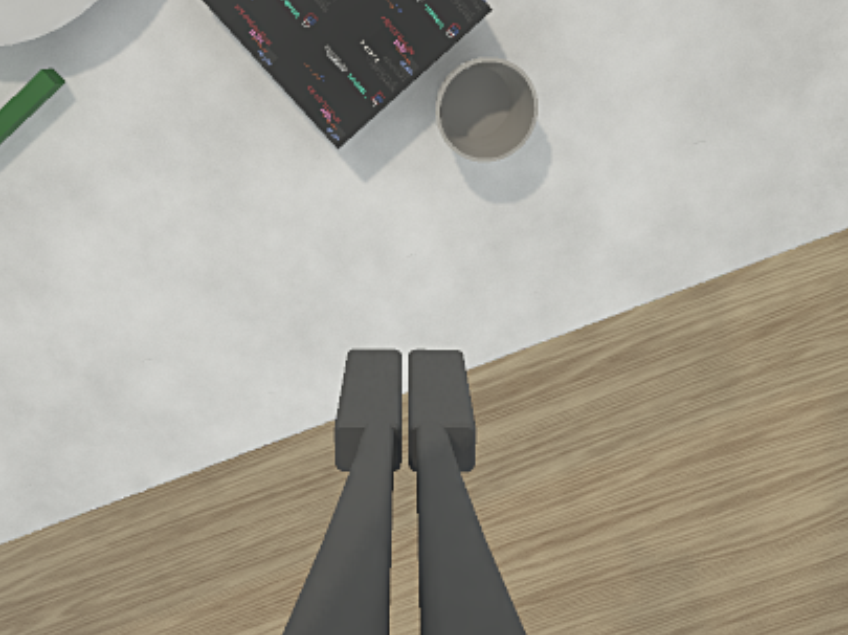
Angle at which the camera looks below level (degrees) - 65°
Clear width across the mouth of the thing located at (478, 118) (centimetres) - 5.3 cm
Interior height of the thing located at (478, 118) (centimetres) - 4.3 cm
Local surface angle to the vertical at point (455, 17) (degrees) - 90°
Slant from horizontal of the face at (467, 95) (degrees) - 0°
